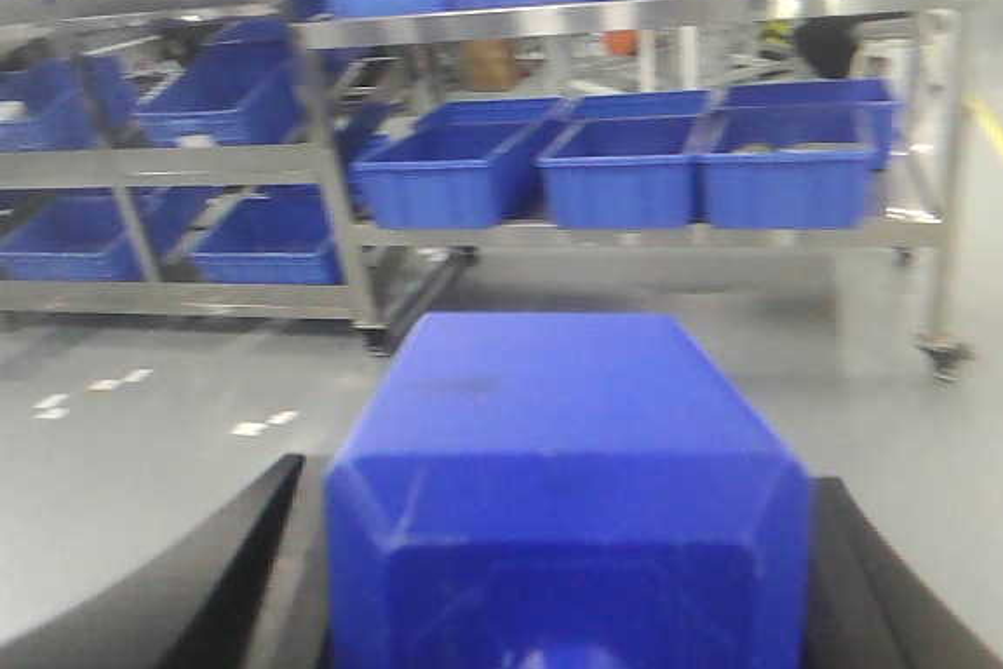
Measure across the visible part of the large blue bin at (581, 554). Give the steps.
Actual span ≈ 4.5 cm
Edge pixels: (331, 554), (807, 554)
Apparent span = 807 - 331 = 476 px
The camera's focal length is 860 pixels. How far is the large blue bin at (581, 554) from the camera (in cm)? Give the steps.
Depth = focal length × actual span / apparent span = 860 × 4.5 / 476 = 8.1 cm
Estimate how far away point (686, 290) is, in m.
2.567
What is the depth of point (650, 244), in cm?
196.8
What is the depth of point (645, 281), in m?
2.652
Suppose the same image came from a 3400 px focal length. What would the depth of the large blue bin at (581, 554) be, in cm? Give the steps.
Depth = focal length × actual span / apparent span = 3400 × 4.5 / 476 = 32.1 cm
